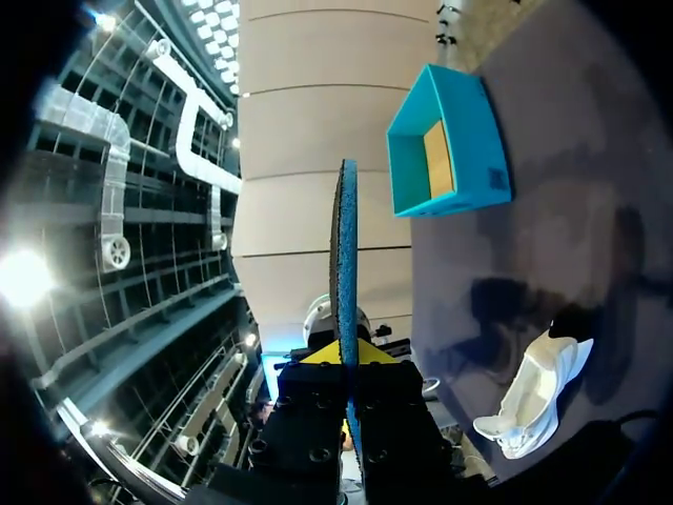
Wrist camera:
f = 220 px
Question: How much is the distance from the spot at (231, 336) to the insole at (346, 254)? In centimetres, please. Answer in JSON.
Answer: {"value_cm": 742.8}

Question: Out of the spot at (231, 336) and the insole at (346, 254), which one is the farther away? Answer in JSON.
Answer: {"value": "spot at (231, 336)"}

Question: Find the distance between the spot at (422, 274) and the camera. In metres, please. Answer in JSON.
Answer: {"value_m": 0.839}

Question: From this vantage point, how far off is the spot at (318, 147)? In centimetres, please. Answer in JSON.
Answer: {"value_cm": 169.4}

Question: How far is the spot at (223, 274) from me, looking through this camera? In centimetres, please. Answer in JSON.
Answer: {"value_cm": 610.3}

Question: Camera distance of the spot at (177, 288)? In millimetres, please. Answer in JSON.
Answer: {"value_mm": 4167}

